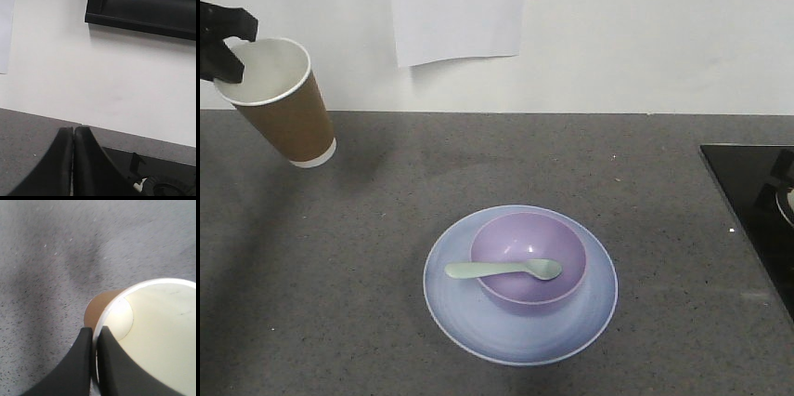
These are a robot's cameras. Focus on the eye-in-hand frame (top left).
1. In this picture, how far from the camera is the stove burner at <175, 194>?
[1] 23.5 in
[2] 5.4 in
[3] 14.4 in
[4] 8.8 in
[1]
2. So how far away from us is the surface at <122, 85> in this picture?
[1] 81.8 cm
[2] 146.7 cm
[1]
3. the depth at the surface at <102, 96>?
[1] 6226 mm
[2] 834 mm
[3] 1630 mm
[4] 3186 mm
[2]
